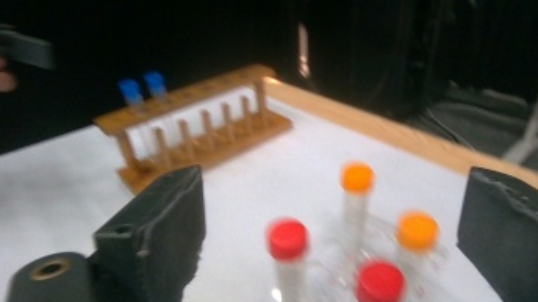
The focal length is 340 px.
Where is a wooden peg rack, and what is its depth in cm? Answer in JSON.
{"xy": [205, 149], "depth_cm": 45.0}
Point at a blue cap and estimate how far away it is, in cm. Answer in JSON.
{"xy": [154, 79], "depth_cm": 38.1}
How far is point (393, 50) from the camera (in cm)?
145.9
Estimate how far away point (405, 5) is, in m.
1.350
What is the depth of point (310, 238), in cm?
33.7
